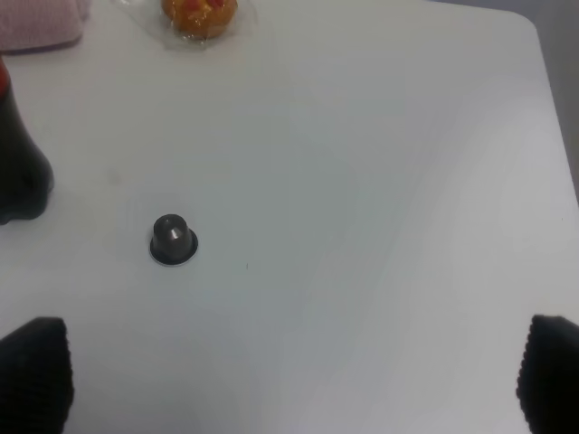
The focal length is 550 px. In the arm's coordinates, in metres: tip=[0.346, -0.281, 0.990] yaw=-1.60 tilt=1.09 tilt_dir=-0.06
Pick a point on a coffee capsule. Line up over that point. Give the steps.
Coffee capsule: pixel (173, 239)
Spot straight below the gripper: below the picture
Gap right in the picture: about -0.064 m
Gap up in the picture: about 0.188 m
Picture right, in the arm's axes = (cos(yaw), sin(yaw)) = (cos(-1.60), sin(-1.60)) = (-0.029, -1.000)
Picture up, in the arm's axes = (-sin(yaw), cos(yaw)) = (1.000, -0.029)
Move = gap right * picture right + gap up * picture up = -0.064 * (-0.029, -1.000) + 0.188 * (1.000, -0.029) = (0.190, 0.059) m
New position = tip + move = (0.346, -0.281) + (0.190, 0.059) = (0.536, -0.222) m
Length of the move = sqrt(0.190^2 + 0.059^2) = 0.199 m
Already lined up (within 0.02 m)? 0.199 >= 0.02, so no
